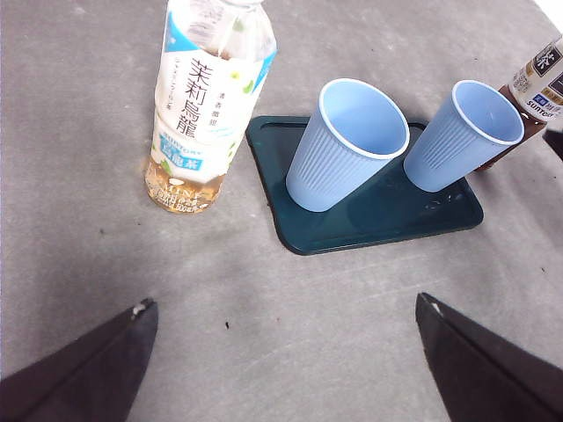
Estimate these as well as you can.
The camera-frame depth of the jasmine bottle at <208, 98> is 9.1 in.
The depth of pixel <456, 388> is 3.8 in.
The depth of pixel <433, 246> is 17.2 in.
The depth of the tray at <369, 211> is 16.7 in.
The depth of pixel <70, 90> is 14.5 in.
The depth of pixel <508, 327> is 16.4 in.
